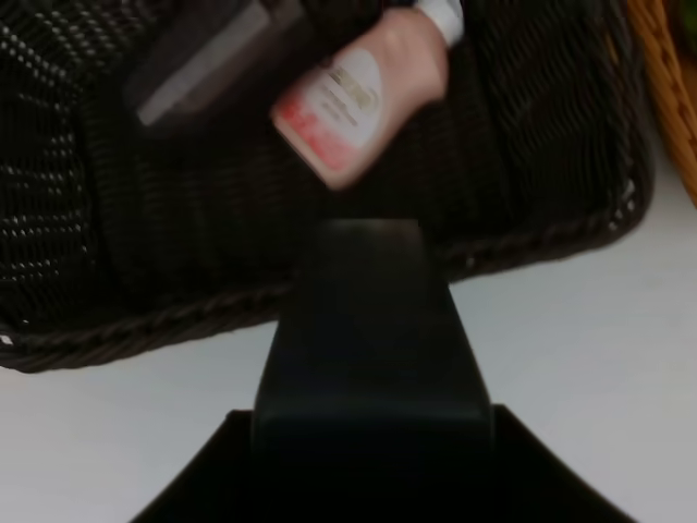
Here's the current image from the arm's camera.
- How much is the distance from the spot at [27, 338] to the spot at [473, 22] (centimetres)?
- about 26.1 centimetres
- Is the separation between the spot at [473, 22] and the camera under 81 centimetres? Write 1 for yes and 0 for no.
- 1
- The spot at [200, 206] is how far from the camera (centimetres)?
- about 35.8 centimetres
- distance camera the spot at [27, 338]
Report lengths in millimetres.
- about 260 millimetres
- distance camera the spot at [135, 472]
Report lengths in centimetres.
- about 35.2 centimetres
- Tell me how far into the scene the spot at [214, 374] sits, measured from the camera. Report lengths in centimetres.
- about 35.6 centimetres
